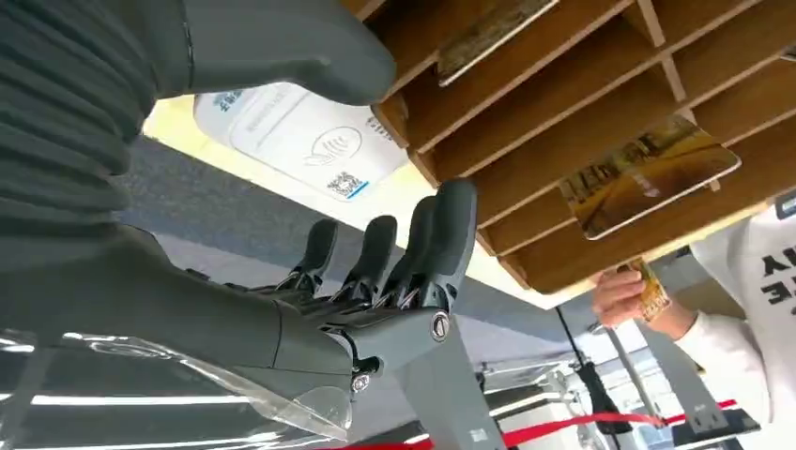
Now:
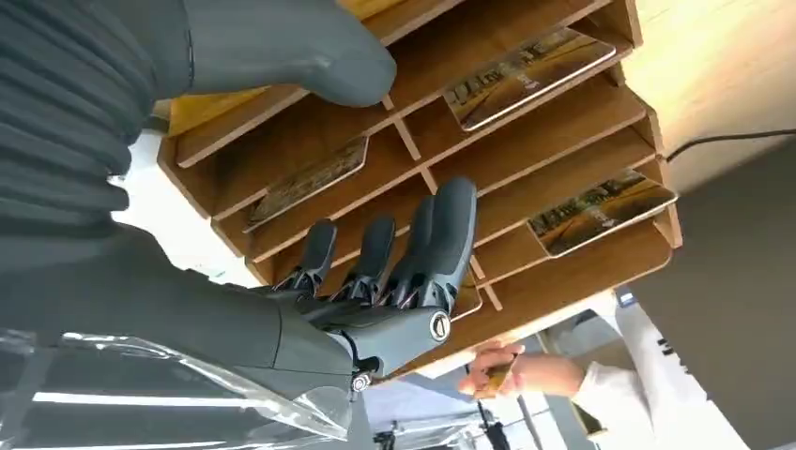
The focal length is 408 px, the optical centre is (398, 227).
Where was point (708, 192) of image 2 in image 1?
out of view
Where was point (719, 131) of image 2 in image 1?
out of view
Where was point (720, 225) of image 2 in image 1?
out of view
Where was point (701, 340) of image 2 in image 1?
out of view
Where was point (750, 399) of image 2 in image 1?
out of view
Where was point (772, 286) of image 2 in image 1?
out of view
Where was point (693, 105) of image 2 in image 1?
out of view
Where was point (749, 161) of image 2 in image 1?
out of view
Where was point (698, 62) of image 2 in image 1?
out of view
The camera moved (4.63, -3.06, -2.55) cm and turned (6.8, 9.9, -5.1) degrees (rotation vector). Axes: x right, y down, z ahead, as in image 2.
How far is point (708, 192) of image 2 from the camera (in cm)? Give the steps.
Match in image 1: out of view, so can't triangulate
Estimated depth ≈ 39.3 cm
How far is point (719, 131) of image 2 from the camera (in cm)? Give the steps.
Match in image 1: out of view, so can't triangulate
Estimated depth ≈ 35.4 cm
